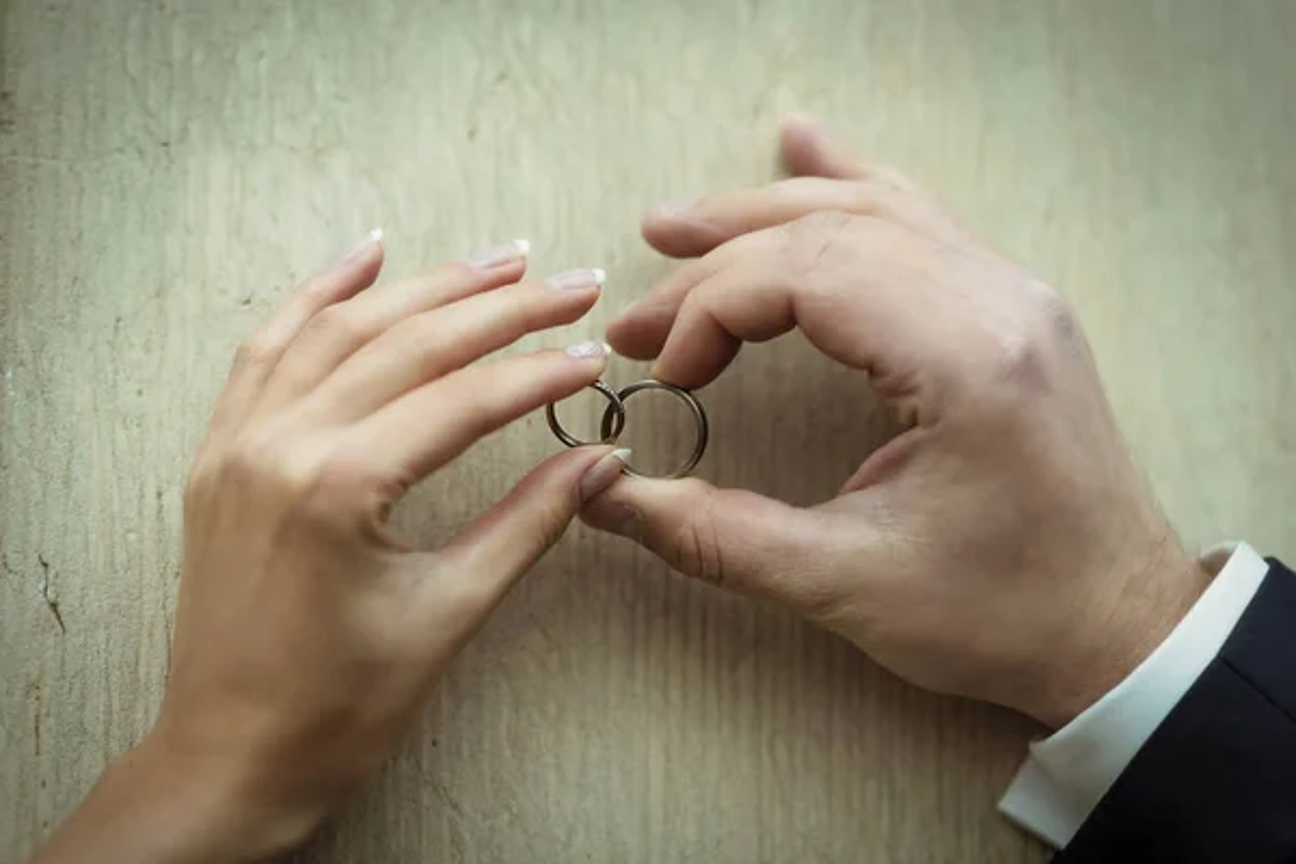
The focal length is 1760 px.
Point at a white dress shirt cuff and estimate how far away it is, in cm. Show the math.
Position in the image: (1128, 709)
Opposite edges: (1024, 828), (1260, 558)
Size in pixels = sqrt((1260 - 1024)^2 + (828 - 558)^2) = 359 px
True size: about 9.0 cm
Depth = focal length * true size / size in pixels = 1760 * 9.0 / 359 = 44.1 cm
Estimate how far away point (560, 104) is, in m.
0.489
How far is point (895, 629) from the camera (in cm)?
43.2
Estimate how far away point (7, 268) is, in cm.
48.2
